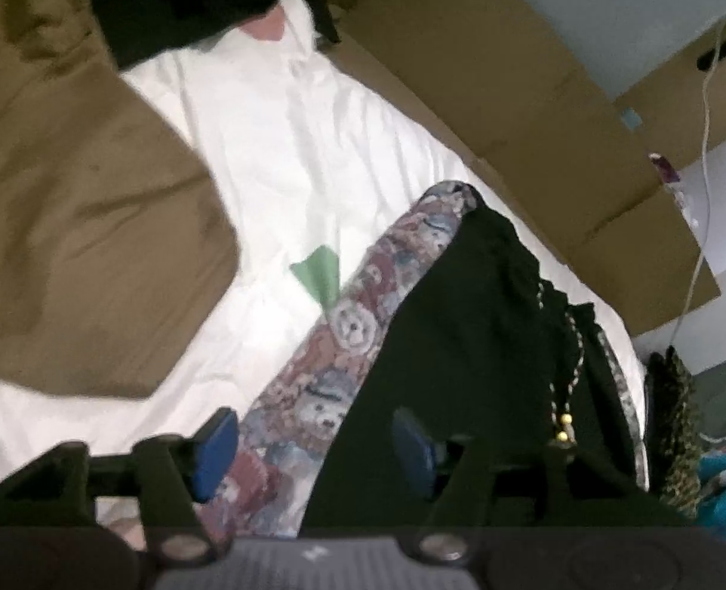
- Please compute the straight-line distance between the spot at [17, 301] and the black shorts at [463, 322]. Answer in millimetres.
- 309 millimetres.
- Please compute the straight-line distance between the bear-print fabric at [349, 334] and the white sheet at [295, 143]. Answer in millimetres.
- 159 millimetres.
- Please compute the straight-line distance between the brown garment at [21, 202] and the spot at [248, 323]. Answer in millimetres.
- 147 millimetres.
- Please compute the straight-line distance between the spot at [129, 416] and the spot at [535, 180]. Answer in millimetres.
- 617 millimetres.
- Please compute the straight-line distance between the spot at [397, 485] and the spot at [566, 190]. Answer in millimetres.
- 534 millimetres.
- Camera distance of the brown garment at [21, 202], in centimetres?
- 17.4 centimetres.
